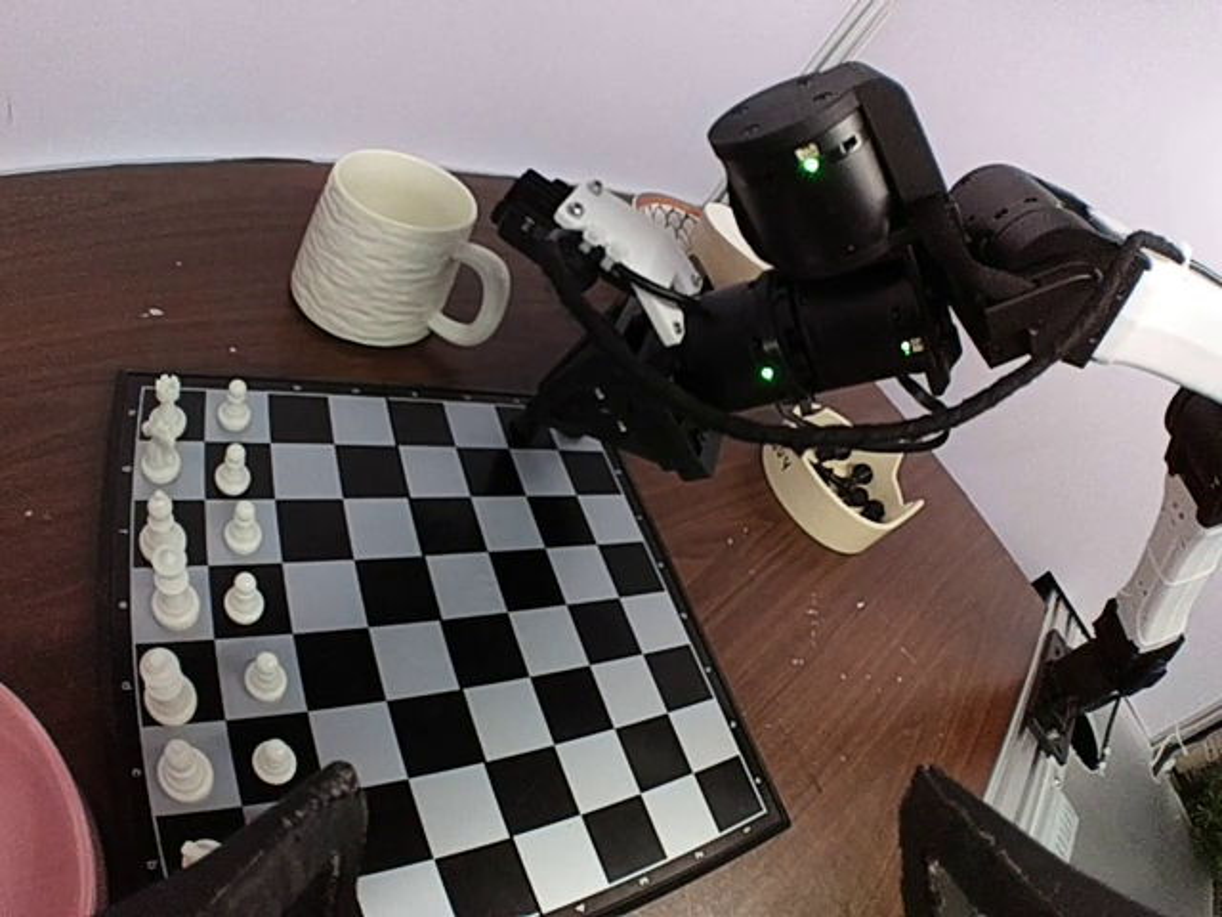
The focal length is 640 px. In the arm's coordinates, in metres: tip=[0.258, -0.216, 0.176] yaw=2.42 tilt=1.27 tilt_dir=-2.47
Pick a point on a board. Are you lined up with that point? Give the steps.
Board: pixel (482, 629)
Going straight down, the gripper lands at: (423, 896)
Offset right in the picture: about 0.007 m
Offset up in the picture: about 0.116 m
Picture right, in the arm's axes = (cos(yaw), sin(yaw)) = (cos(2.42), sin(2.42)) = (-0.751, 0.661)
Picture up, in the arm's axes = (-sin(yaw), cos(yaw)) = (-0.661, -0.751)
Move = offset right * picture right + offset up * picture up = 0.007 * (-0.751, 0.661) + 0.116 * (-0.661, -0.751) = (-0.082, -0.082) m
Goal = tip + move = (0.258, -0.216) + (-0.082, -0.082) = (0.176, -0.298) m
Distance to move = sqrt((-0.082)^2 + (-0.082)^2) = 0.116 m
Lined up (within 0.02 m)? 0.116 >= 0.02, so no
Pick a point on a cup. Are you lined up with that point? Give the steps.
Cup: pixel (384, 247)
Going straight down, the gripper lands at: (423, 896)
Offset right in the picture: about -0.103 m
Offset up in the picture: about 0.274 m
Picture right, in the arm's axes = (cos(yaw), sin(yaw)) = (cos(2.42), sin(2.42)) = (-0.751, 0.661)
Picture up, in the arm's axes = (-sin(yaw), cos(yaw)) = (-0.661, -0.751)
Move = offset right * picture right + offset up * picture up = -0.103 * (-0.751, 0.661) + 0.274 * (-0.661, -0.751) = (-0.104, -0.274) m
Goal = tip + move = (0.258, -0.216) + (-0.104, -0.274) = (0.154, -0.490) m
Distance to move = sqrt((-0.104)^2 + (-0.274)^2) = 0.293 m
Lined up (within 0.02 m)? 0.293 >= 0.02, so no
